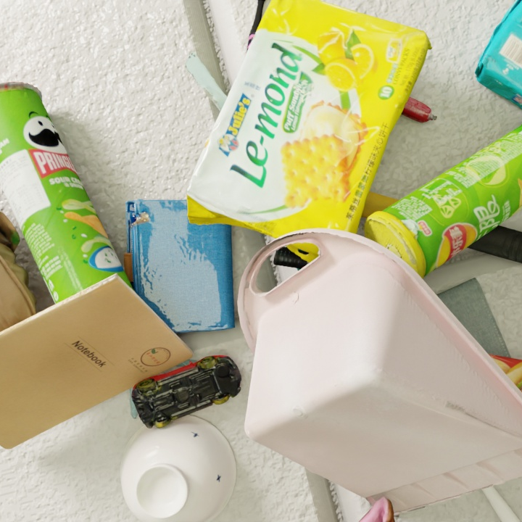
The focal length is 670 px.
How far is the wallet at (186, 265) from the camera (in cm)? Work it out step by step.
Endpoints: (179, 200), (179, 333)
Physical size: about 13.2 cm
Size in pixels = 333 - 200 = 133 px
Depth = focal length * physical size / size in pixels = 670 * 13.2 / 133 = 66.5 cm
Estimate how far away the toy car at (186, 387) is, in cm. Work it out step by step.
Endpoints: (135, 411), (239, 369)
Physical size: about 11.1 cm
Size in pixels = sqrt((239 - 135)^2 + (411 - 369)^2) = 112 px
Depth = focal length * physical size / size in pixels = 670 * 11.1 / 112 = 66.4 cm
